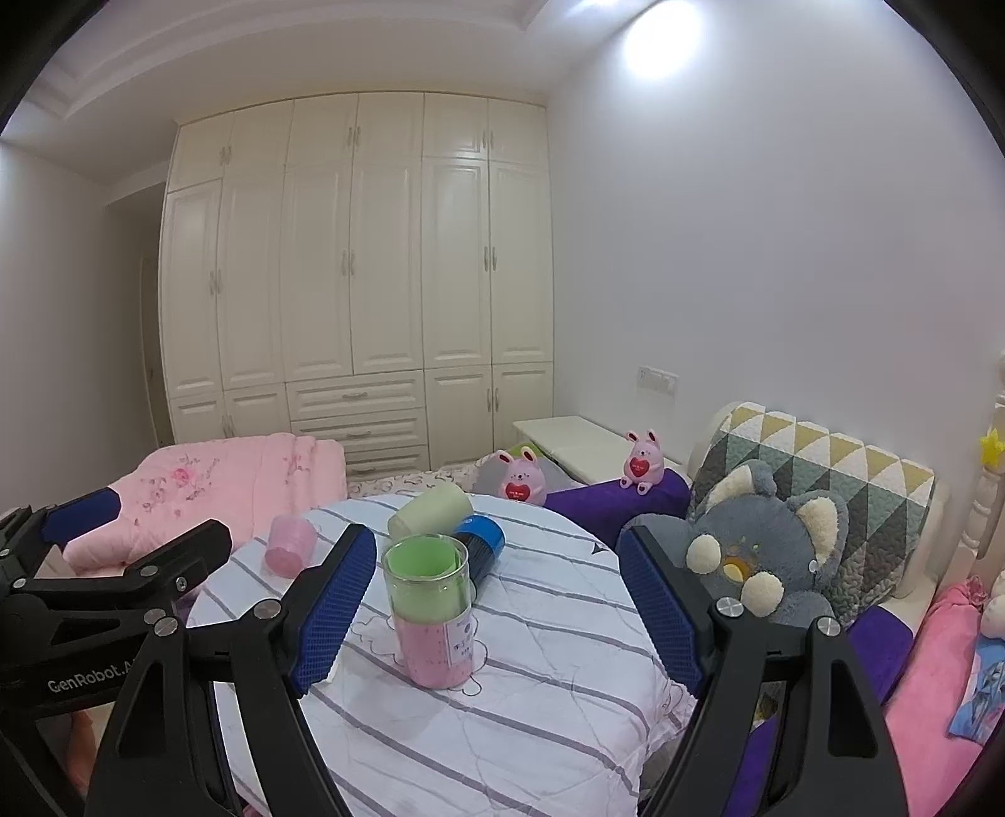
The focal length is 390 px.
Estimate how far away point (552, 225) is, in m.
2.103
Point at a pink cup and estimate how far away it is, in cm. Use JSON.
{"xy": [291, 537], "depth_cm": 43.8}
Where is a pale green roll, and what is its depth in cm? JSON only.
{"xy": [434, 511], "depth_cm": 50.3}
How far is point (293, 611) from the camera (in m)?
0.073
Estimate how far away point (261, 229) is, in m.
1.615
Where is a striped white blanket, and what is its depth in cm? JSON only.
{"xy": [559, 716], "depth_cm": 25.4}
